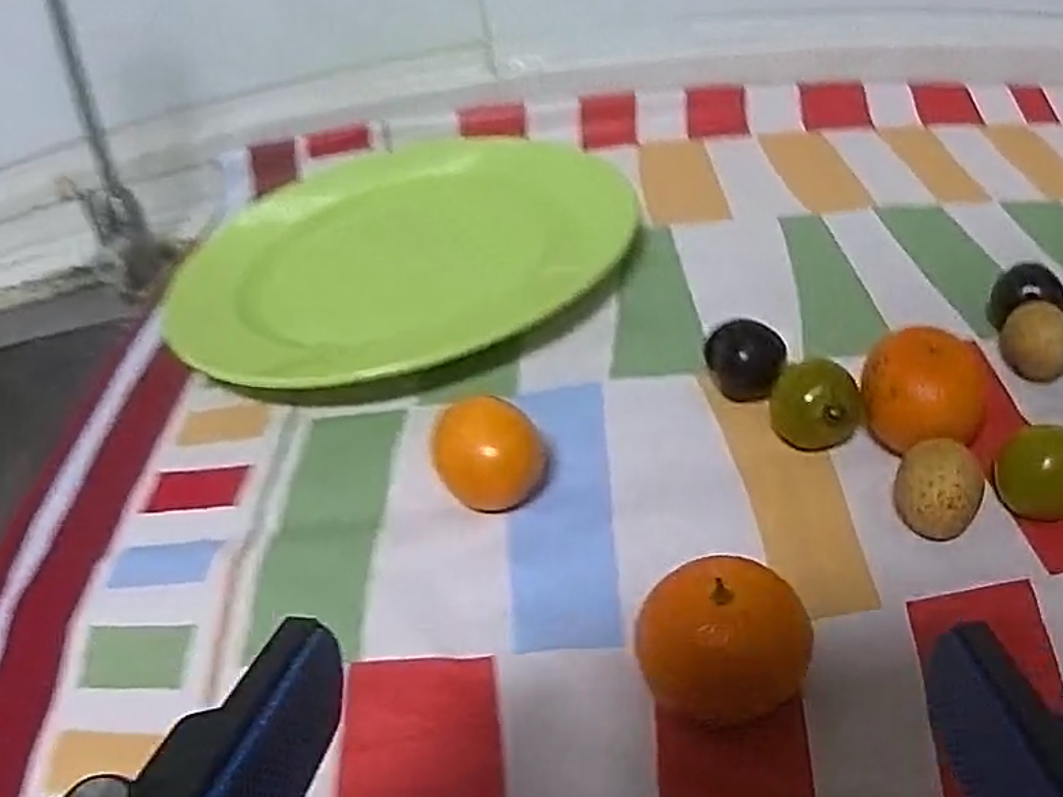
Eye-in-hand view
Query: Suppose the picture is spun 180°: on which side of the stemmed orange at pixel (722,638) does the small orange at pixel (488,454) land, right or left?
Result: Right.
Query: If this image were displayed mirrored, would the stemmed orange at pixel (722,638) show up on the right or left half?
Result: Left.
